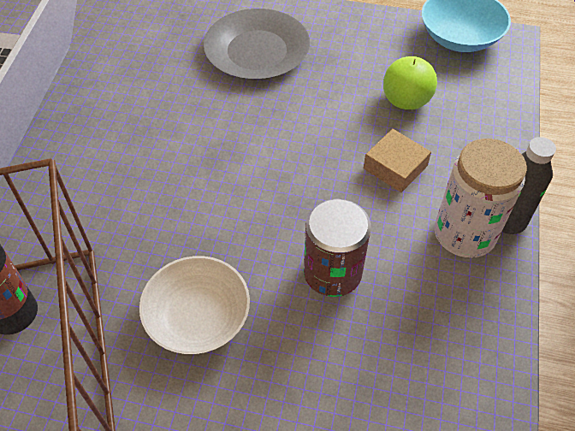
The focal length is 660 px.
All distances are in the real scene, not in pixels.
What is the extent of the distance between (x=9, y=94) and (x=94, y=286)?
258 millimetres

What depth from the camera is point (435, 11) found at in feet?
3.640

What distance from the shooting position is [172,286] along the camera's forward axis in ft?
2.674

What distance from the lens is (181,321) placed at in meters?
0.796

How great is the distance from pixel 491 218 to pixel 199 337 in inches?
14.54

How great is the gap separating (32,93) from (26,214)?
25.3 centimetres

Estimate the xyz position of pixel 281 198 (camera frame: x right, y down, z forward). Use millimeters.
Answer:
(-9, -23, 909)

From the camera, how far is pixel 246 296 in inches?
30.98

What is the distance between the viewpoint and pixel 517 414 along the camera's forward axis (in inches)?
29.03

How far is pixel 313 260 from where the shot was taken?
0.769 metres

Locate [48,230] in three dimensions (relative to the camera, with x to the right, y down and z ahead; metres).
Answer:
(-0.318, 0.020, 0.876)

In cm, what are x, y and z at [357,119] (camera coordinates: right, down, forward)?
(10.4, -14.4, 99.6)

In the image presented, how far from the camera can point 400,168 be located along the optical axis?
0.899 m

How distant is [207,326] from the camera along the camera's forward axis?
2.599ft

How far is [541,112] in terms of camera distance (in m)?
1.860
